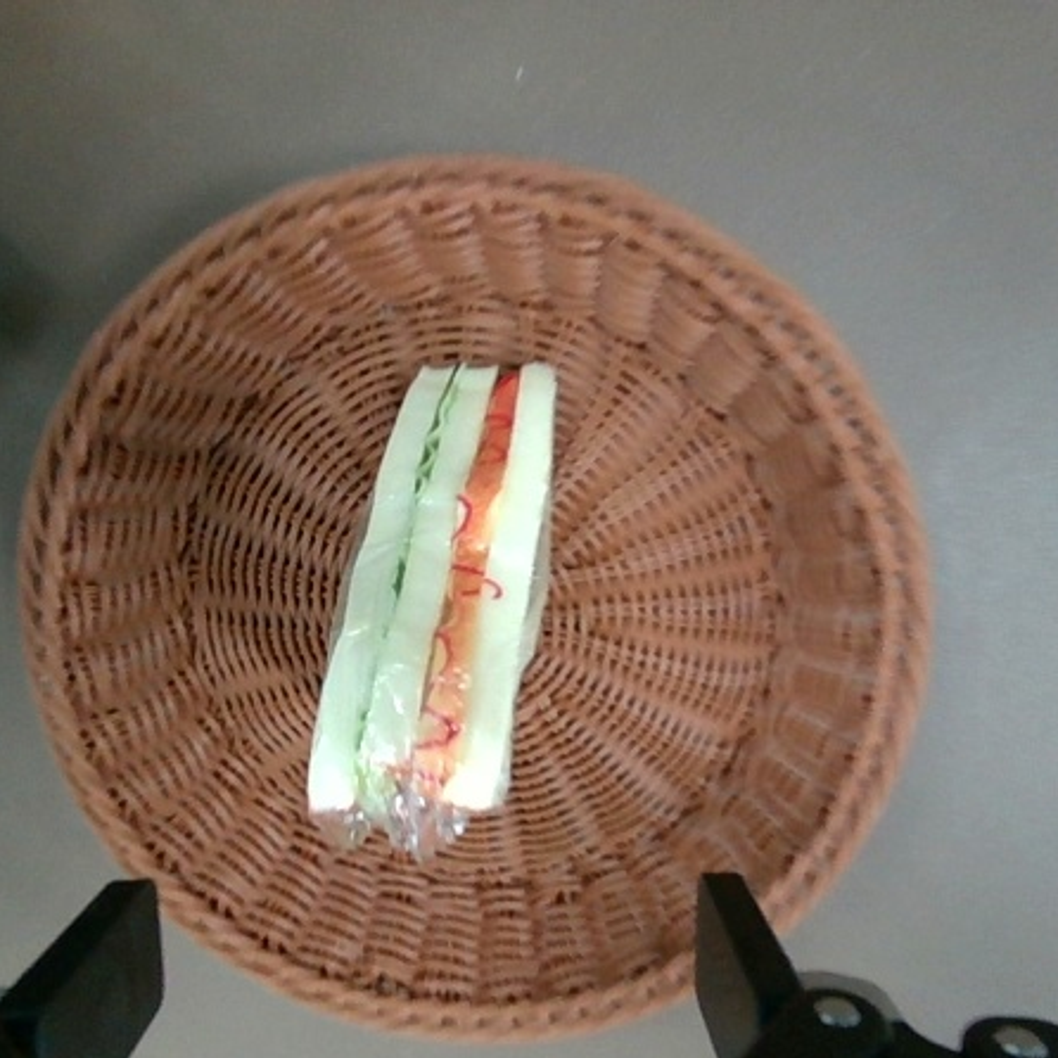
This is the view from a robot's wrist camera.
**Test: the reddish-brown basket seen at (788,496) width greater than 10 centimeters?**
yes

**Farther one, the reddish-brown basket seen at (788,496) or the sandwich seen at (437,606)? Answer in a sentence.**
Seen from the camera, of the reddish-brown basket seen at (788,496) and the sandwich seen at (437,606) the further one is the reddish-brown basket.

